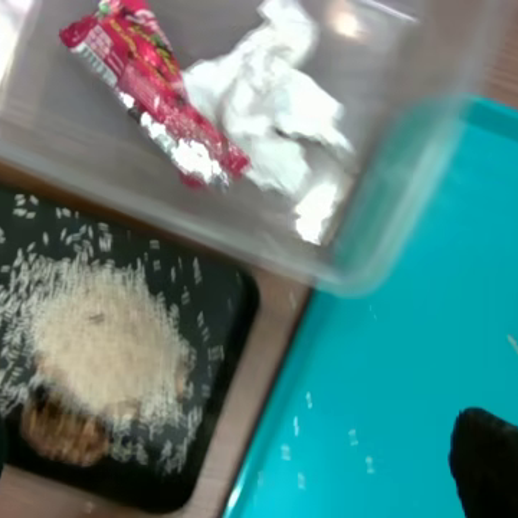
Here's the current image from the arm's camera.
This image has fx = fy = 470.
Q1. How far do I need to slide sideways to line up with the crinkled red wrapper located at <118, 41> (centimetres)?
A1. 6.5 cm left

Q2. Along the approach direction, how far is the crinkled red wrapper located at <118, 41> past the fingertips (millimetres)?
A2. about 230 mm

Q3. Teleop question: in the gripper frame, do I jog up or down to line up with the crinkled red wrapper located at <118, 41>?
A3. up

